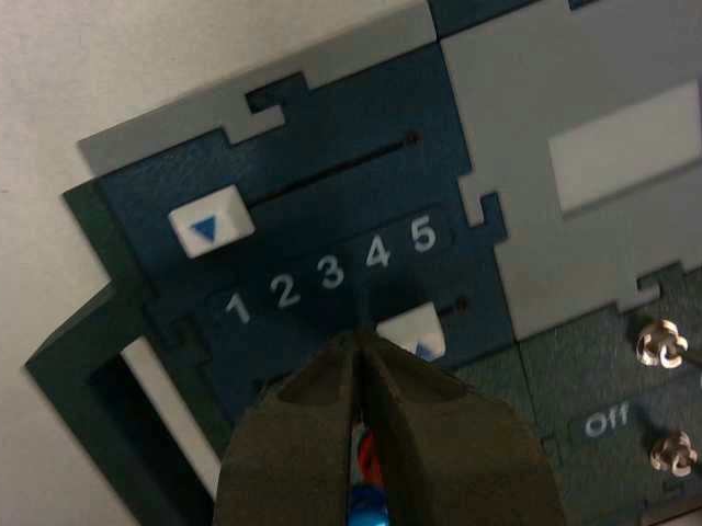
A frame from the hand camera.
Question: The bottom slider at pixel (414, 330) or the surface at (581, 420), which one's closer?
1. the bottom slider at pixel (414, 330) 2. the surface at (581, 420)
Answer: 1. the bottom slider at pixel (414, 330)

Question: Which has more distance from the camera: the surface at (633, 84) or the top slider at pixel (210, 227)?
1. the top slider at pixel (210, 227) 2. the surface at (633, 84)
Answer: 2. the surface at (633, 84)

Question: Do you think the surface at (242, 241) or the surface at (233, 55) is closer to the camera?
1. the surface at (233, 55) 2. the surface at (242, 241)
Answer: 2. the surface at (242, 241)

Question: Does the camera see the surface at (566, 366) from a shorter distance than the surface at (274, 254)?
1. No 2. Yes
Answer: 1. No

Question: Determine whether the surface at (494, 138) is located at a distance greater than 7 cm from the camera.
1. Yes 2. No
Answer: 1. Yes

